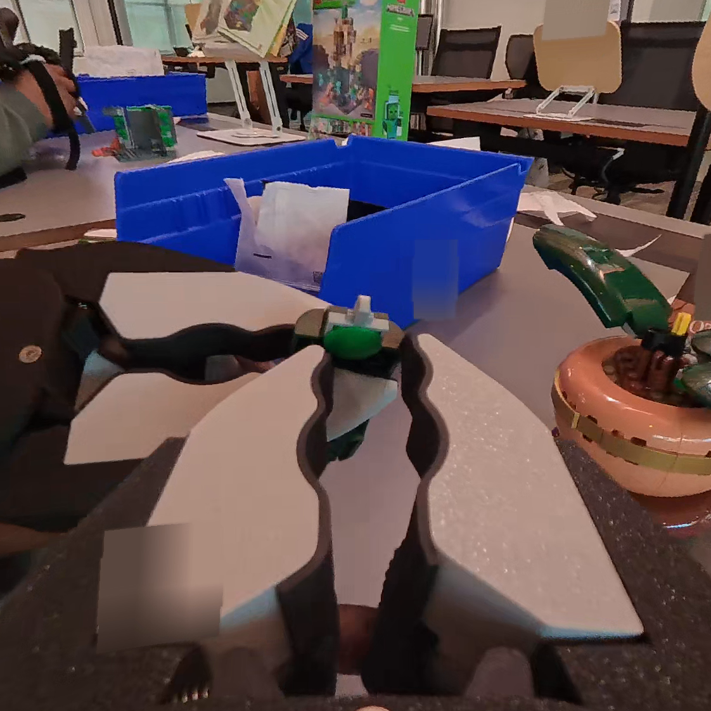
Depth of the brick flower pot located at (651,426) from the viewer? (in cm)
18.1 cm, roughly.
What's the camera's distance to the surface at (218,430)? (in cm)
Its depth is about 9.5 cm.
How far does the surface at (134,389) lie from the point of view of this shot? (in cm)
Looks like 14.6 cm.
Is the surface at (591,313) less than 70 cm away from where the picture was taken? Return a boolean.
True
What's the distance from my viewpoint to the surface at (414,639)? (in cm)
Its depth is about 17.5 cm.
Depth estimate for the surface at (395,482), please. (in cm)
I'd say 25.3 cm.
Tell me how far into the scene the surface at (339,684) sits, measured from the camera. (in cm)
Depth: 16.9 cm.
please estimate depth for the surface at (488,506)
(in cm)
The depth is 7.7 cm.
